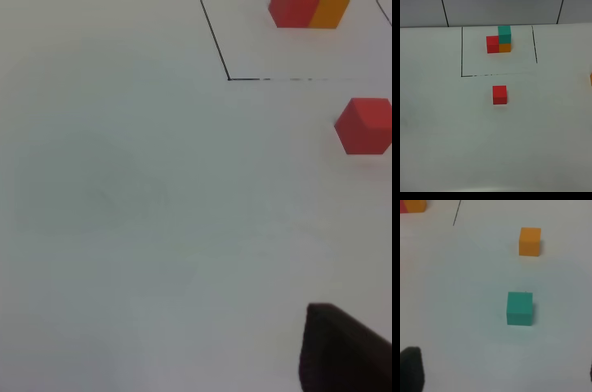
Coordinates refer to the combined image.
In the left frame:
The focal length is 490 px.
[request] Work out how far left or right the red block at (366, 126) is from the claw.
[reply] Right by 21.0 cm.
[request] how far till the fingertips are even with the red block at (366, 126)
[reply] 34.8 cm.
